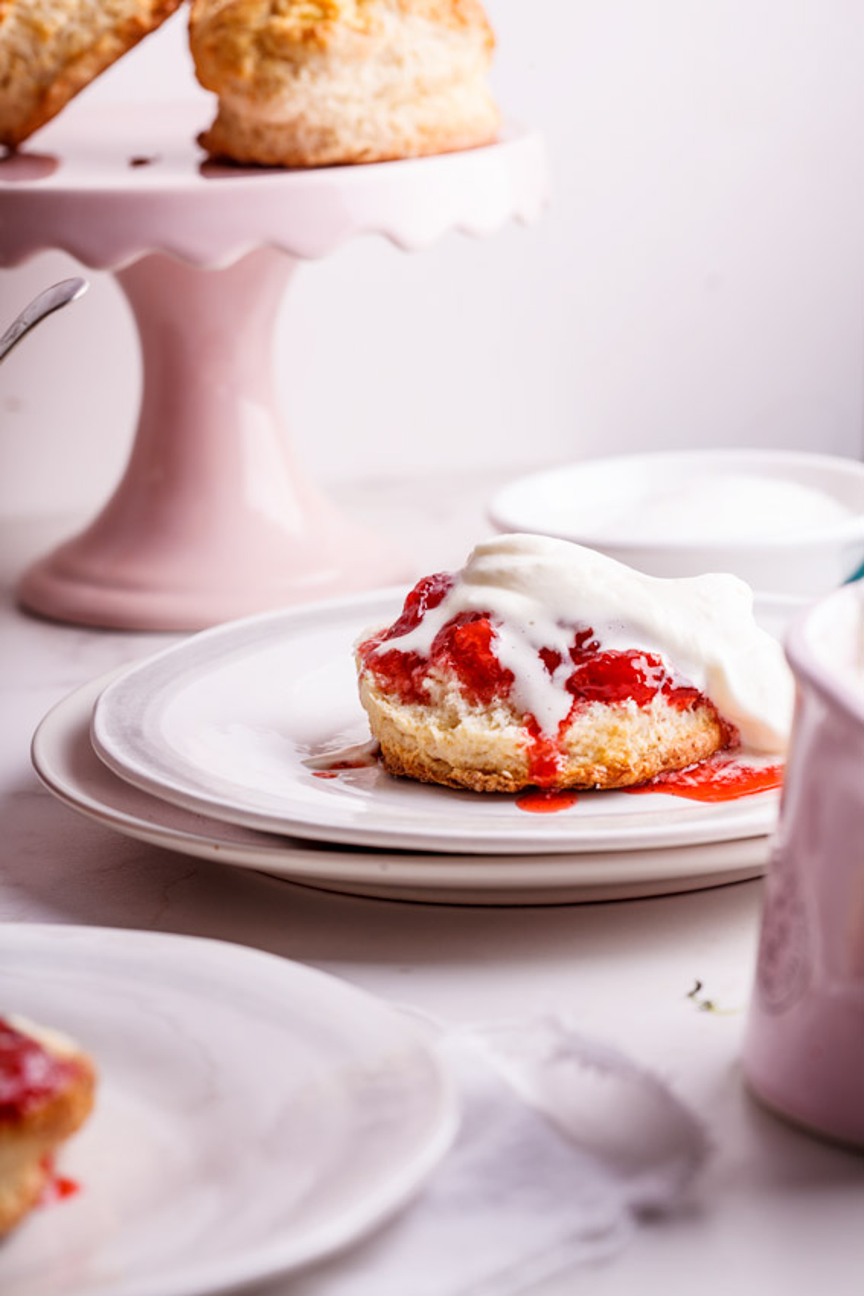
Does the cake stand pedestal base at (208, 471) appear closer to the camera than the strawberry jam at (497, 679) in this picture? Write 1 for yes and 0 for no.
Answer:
0
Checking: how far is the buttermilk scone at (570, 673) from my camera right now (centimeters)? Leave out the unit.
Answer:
54.4
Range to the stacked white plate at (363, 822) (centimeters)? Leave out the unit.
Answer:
50.2
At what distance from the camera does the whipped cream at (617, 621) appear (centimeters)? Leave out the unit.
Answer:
54.8
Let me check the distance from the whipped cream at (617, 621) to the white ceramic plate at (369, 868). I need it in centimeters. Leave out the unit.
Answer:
8.4
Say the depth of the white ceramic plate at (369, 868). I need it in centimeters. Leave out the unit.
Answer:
49.7
